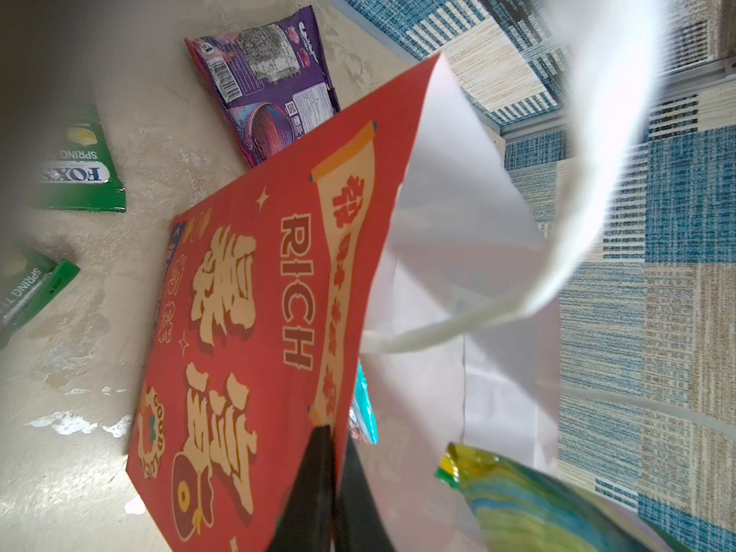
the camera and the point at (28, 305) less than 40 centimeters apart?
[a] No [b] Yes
[b] Yes
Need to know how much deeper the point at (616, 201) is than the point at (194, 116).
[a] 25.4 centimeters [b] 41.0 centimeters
[b] 41.0 centimeters
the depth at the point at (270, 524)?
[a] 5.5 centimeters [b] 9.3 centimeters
[b] 9.3 centimeters
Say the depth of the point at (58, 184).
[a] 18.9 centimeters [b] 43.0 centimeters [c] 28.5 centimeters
[a] 18.9 centimeters
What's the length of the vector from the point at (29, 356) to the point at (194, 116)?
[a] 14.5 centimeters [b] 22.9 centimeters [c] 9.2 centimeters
[b] 22.9 centimeters
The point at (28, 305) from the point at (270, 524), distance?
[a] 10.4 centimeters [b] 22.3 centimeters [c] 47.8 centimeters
[b] 22.3 centimeters
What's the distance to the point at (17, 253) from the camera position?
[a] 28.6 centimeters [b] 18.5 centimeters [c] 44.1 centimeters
[b] 18.5 centimeters
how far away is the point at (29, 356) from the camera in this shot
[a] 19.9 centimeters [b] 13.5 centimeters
[a] 19.9 centimeters
